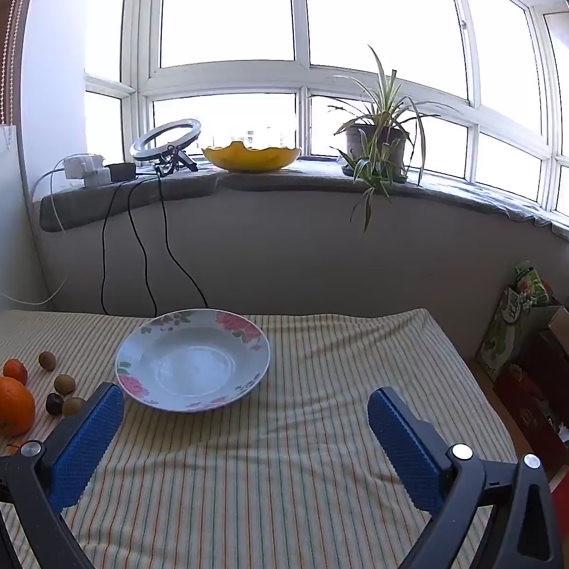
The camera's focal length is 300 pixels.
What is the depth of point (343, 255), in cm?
56.1
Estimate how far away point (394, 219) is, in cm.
51.4
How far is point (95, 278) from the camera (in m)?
0.59
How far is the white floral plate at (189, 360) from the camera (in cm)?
34.2
